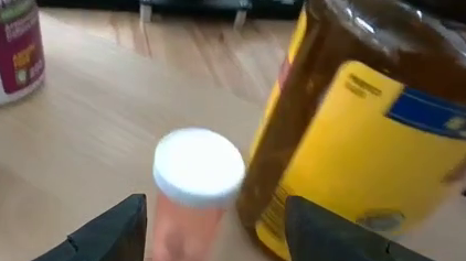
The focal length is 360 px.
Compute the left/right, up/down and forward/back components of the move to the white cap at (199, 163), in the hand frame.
0.007 meters to the left, 0.014 meters up, 0.005 meters forward
